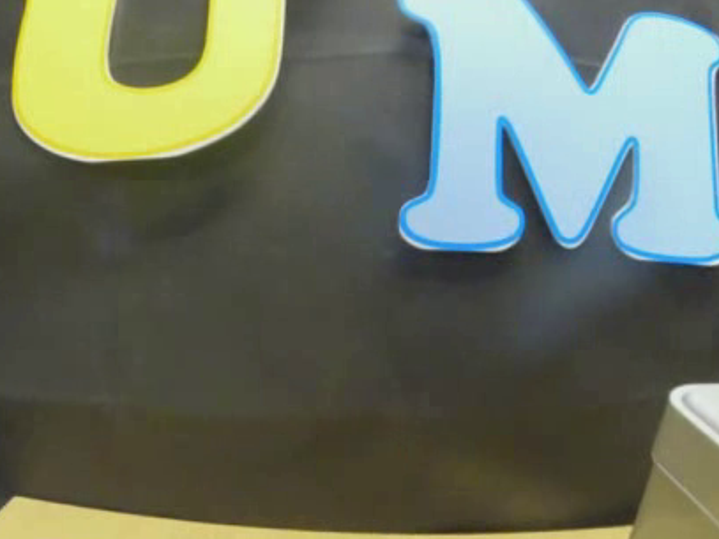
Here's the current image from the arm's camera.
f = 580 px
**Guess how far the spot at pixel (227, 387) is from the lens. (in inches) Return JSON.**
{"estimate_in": 22}

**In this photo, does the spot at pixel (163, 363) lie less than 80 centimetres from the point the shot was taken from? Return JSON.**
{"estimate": true}

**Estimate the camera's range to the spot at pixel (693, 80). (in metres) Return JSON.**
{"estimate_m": 0.52}

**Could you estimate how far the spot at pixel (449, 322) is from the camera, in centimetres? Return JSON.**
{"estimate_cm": 55}

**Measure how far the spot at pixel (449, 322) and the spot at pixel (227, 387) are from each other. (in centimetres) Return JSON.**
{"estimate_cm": 24}

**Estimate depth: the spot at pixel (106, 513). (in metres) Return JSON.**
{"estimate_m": 0.61}

